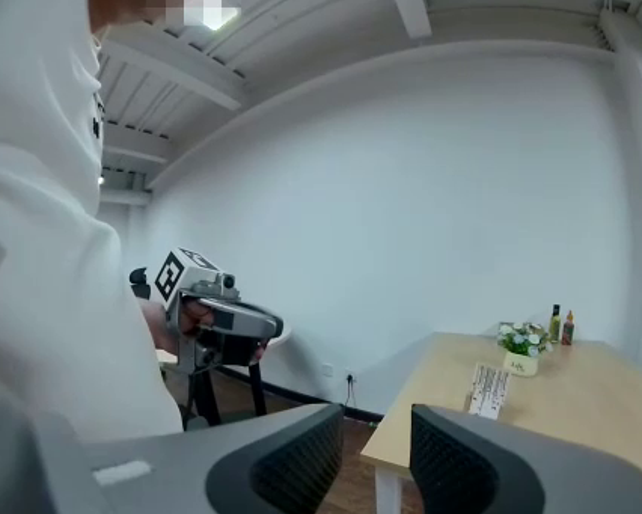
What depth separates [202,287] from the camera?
294 mm

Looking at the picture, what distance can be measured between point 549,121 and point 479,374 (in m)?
1.420

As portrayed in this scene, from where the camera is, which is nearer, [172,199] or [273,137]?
[273,137]

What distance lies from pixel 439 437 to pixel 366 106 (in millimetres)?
1837

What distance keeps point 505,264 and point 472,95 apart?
1.038 meters

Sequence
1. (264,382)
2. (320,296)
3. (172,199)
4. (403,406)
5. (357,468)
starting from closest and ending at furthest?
(403,406) < (357,468) < (320,296) < (264,382) < (172,199)

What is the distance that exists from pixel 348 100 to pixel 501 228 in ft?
4.570

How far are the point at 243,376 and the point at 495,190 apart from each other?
8.732 ft

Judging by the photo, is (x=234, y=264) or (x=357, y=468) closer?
(x=357, y=468)

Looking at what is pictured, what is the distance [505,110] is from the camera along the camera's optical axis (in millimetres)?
942

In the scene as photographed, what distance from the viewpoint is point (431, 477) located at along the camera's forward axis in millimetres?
61

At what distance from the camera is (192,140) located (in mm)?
2831

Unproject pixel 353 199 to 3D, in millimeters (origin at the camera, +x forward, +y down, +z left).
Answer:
(1507, -384, -205)

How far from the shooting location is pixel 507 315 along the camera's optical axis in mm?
915

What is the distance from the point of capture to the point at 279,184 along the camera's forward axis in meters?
1.923

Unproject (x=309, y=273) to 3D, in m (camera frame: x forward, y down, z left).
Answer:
(1.698, 0.120, 0.085)

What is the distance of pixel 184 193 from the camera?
3017 mm

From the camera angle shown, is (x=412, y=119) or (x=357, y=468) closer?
(x=357, y=468)

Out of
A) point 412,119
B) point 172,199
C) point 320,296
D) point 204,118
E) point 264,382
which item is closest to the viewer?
point 412,119

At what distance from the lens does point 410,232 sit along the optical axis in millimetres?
1269

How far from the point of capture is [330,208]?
5.288ft

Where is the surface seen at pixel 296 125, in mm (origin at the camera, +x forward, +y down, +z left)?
(1869, -1099, 240)

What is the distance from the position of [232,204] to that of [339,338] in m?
1.666
